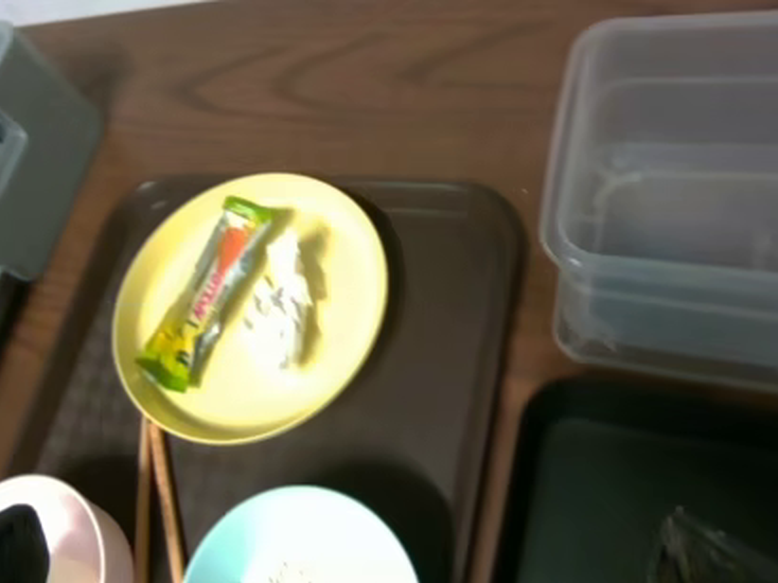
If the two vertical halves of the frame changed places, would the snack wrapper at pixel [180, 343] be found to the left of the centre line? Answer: No.
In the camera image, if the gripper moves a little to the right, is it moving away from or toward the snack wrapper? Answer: Away from.
